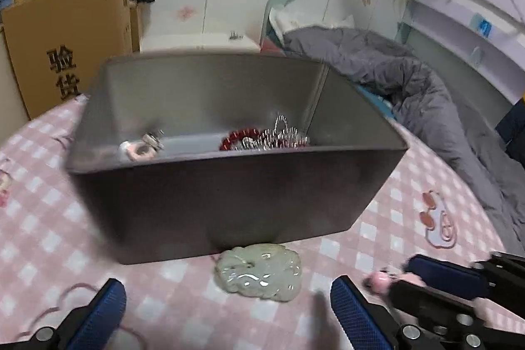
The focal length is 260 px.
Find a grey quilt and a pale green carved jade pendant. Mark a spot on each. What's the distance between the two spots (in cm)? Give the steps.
Grey quilt: pixel (414, 88), depth ≈ 74.9 cm
Pale green carved jade pendant: pixel (260, 273), depth ≈ 12.2 cm
Offset in the image plane ≈ 88.9 cm
Depth offset = 74.9 − 12.2 = 62.7 cm
Straight-line distance = √(offset in the image plane² + depth offset²) = √(88.9² + 62.7²) = 108.8 cm
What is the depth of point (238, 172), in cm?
8.5
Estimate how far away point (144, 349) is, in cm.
9.8
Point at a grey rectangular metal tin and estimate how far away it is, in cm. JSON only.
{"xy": [235, 200], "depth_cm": 9.8}
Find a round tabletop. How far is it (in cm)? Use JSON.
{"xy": [18, 242], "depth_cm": 11.8}
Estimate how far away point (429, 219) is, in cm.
16.2
